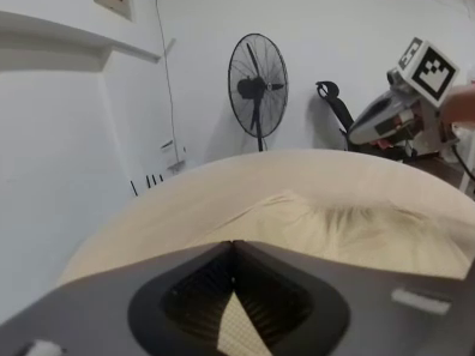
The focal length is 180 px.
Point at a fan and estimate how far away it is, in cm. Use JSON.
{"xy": [256, 66], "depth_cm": 119.5}
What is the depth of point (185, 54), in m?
1.526
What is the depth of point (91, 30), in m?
0.668
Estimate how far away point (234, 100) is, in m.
1.089
